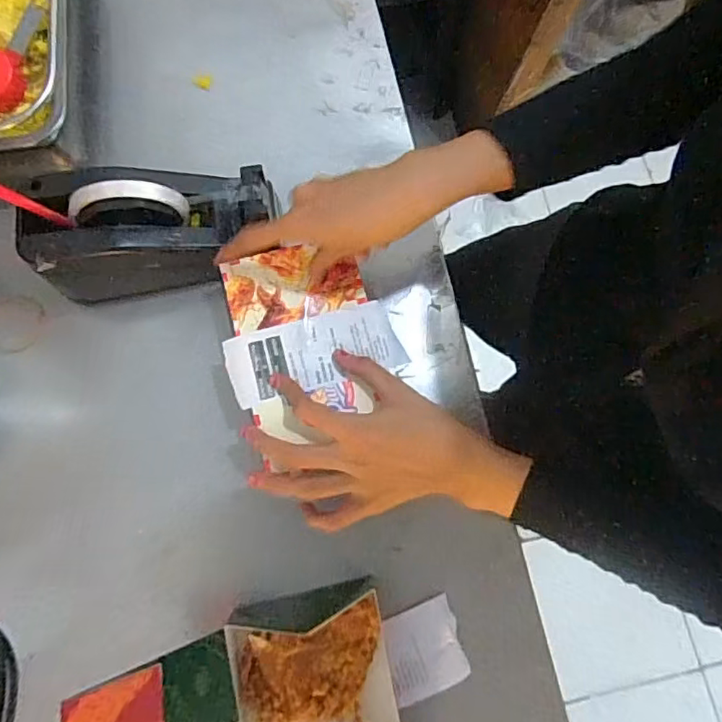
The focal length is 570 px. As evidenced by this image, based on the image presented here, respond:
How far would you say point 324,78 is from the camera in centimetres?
53.9

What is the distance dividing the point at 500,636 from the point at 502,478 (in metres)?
0.17

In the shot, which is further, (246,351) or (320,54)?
(320,54)

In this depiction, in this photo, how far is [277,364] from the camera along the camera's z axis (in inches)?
17.43

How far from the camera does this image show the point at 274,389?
17.23 inches

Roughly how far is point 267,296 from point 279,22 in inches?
12.80

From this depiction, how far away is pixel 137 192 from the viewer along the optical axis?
1.306 feet

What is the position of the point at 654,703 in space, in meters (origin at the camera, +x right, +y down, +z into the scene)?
(0.605, 0.684, 1.307)

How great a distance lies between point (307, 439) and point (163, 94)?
1.229 feet

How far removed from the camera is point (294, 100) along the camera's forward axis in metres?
0.53

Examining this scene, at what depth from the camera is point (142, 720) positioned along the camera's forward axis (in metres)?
0.35

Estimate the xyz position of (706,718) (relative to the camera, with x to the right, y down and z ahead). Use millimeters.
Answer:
(714, 715, 1315)

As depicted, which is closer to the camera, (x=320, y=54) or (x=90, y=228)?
(x=90, y=228)

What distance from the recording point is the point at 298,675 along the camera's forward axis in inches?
16.90

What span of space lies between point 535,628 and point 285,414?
27.0cm

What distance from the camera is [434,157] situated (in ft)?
1.20

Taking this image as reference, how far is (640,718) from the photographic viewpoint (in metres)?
1.29

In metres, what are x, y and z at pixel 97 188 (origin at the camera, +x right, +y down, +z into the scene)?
(-0.190, -0.127, 0.392)

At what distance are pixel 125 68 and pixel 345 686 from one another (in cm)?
56.9

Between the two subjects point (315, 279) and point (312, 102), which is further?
point (312, 102)

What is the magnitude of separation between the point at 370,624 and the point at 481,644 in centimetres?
11.0
